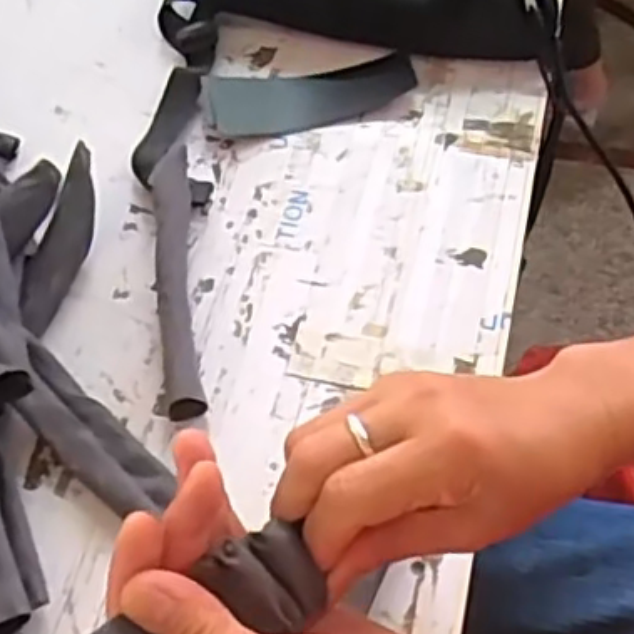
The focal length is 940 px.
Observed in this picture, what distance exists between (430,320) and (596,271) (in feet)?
3.213

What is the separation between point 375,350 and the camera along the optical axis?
58.1cm

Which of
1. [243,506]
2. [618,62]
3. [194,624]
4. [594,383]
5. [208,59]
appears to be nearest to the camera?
[194,624]

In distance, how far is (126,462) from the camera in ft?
1.788

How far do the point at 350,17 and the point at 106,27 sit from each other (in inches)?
7.84

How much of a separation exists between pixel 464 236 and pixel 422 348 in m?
0.089

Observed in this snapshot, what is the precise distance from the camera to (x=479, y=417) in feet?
1.098

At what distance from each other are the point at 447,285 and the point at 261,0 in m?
0.277

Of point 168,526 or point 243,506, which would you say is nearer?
point 168,526

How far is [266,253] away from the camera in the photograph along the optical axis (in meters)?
0.623

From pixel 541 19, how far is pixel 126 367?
14.89 inches

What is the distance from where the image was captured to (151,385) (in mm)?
581

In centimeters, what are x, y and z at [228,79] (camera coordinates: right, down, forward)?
(-6.5, -17.7, 69.5)

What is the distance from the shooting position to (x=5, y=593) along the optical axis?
0.482m

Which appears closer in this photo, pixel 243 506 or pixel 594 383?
pixel 594 383

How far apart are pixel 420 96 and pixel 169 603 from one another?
0.459 m

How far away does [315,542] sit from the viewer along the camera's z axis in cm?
33.9

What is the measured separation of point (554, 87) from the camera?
0.680m

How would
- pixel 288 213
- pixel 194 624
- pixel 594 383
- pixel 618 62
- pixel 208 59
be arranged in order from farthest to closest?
pixel 618 62, pixel 208 59, pixel 288 213, pixel 594 383, pixel 194 624

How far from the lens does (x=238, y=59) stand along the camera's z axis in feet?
2.355

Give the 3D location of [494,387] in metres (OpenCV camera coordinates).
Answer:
(0.069, 0.027, 0.360)

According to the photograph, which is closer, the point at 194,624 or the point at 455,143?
the point at 194,624

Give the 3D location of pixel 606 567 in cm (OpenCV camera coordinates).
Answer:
(17.2, 14.9, 55.5)
